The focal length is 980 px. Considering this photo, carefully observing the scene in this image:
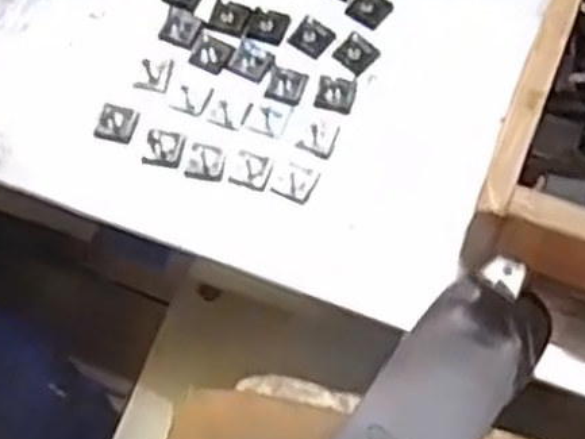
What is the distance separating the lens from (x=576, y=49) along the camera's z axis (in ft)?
1.41

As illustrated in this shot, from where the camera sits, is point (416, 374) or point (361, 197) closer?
point (416, 374)

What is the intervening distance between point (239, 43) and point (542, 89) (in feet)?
0.51

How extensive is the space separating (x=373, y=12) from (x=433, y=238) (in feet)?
0.40

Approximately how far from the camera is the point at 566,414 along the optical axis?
43.9 centimetres

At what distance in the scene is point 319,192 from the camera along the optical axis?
17.96 inches

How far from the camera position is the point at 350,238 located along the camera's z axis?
44.7cm

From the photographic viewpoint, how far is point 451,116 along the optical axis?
0.47 meters

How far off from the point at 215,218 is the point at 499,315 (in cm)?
13.8

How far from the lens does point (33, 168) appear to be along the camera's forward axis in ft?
1.52

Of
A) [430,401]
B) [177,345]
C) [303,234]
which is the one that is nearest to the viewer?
[430,401]

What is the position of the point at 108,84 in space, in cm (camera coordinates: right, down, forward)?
(-8.9, -6.5, 47.4)

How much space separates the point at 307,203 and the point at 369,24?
10.0 cm

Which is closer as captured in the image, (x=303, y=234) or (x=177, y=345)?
(x=303, y=234)

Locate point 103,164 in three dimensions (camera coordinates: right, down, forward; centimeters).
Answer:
(-8.9, -2.6, 46.2)

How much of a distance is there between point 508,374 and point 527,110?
10.7 cm

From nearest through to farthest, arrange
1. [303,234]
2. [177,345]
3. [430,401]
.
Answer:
[430,401], [303,234], [177,345]

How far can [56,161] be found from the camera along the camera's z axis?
1.517ft

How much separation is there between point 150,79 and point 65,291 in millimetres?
699

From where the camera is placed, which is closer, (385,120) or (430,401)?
(430,401)

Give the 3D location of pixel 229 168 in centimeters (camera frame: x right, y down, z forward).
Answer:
(-3.0, -2.4, 46.1)

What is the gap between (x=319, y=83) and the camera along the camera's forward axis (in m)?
0.47

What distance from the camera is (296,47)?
1.575 feet
